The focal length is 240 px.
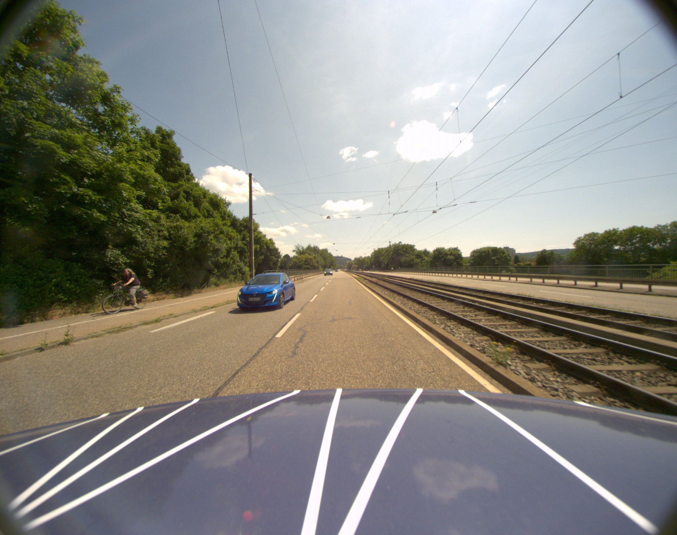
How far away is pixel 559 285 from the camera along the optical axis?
17.9 metres

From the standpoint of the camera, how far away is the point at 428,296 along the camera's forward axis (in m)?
12.4

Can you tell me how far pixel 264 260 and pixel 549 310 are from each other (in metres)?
36.7

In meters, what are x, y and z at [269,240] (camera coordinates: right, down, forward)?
(-9.56, -3.99, 32.43)

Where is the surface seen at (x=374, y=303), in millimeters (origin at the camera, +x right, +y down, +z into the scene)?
(1599, 1517, 10878)

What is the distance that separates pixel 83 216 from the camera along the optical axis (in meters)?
7.90

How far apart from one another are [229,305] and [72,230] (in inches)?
234

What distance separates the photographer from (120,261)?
1026cm

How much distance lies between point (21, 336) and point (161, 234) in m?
6.96

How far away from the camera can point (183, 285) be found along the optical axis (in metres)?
15.1

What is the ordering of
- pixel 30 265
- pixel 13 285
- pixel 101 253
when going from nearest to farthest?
1. pixel 13 285
2. pixel 30 265
3. pixel 101 253

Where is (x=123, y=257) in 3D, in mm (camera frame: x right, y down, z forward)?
(-9683, -544, 10662)

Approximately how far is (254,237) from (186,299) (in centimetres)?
1782

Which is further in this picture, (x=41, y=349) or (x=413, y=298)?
(x=413, y=298)

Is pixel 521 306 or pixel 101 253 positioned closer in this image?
pixel 521 306

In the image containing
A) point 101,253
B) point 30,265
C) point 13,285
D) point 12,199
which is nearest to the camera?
point 12,199

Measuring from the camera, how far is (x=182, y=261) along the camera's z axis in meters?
14.6

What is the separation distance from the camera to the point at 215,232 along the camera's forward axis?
1587cm

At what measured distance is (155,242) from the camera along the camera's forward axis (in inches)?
483

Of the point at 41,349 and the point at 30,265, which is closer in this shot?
the point at 41,349

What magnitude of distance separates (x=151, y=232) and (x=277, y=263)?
28.1 meters

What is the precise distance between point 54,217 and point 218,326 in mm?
6411

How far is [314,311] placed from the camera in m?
9.33
